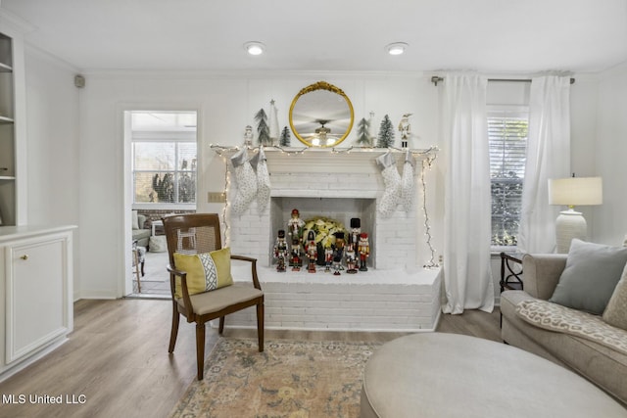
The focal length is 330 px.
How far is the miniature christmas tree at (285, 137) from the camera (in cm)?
325.2
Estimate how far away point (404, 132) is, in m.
3.170
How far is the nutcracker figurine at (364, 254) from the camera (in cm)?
307.8
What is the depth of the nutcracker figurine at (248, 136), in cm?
317.6
